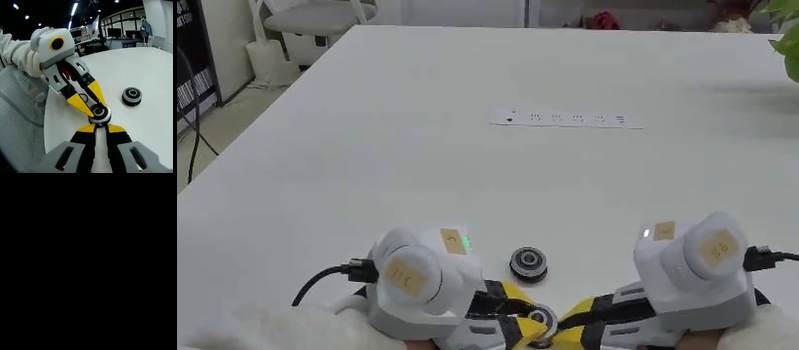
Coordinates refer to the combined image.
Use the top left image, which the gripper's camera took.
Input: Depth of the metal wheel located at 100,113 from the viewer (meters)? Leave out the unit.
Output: 0.116
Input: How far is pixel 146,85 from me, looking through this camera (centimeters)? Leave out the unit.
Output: 16.0
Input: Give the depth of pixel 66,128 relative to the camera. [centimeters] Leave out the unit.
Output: 13.0
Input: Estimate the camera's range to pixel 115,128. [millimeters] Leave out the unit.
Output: 82
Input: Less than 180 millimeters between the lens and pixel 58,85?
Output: Yes.
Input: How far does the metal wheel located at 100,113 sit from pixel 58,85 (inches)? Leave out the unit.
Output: 3.3
